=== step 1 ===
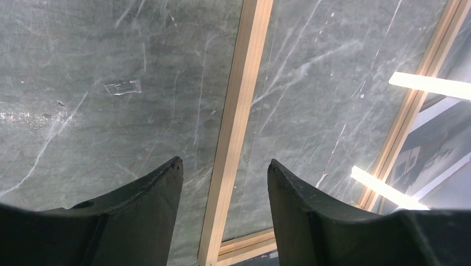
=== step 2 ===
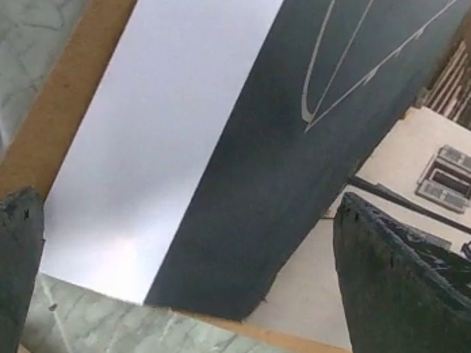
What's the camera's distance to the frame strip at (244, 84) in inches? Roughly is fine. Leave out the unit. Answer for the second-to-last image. 8
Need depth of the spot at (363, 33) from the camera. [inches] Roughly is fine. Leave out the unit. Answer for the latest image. 7
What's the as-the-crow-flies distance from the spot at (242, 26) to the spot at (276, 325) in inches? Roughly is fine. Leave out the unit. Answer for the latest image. 4
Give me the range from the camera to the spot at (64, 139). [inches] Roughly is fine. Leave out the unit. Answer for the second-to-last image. 7
